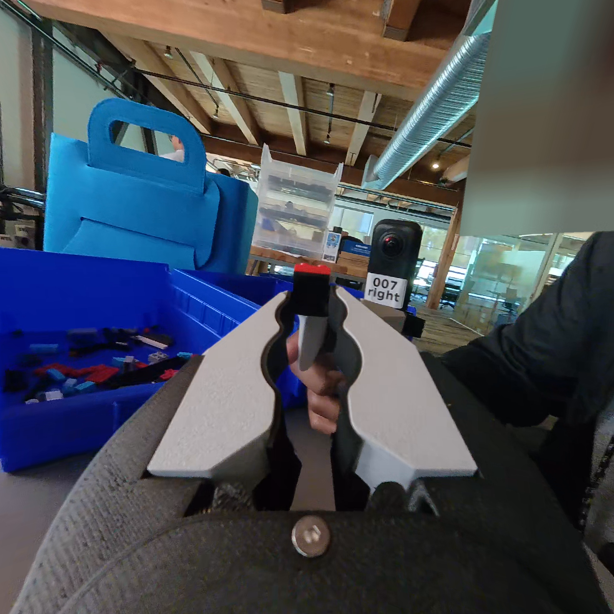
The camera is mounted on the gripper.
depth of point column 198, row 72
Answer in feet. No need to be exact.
17
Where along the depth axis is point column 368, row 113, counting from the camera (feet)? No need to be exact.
16
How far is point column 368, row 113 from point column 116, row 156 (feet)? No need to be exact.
18
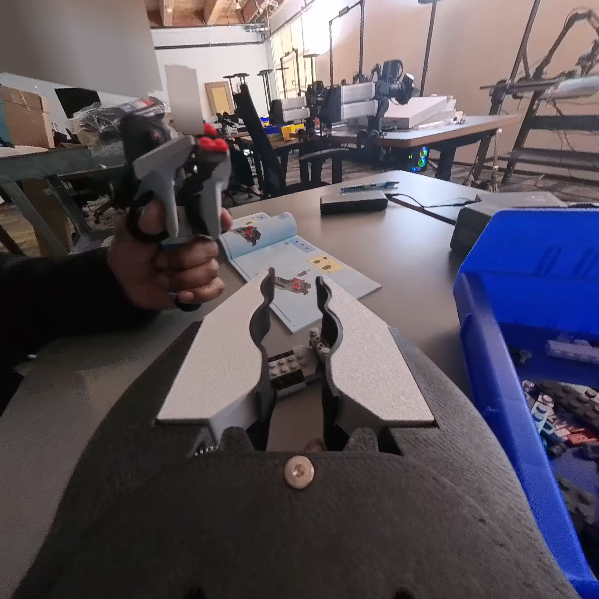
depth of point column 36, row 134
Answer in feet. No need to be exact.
6
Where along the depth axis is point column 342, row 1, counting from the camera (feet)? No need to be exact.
15
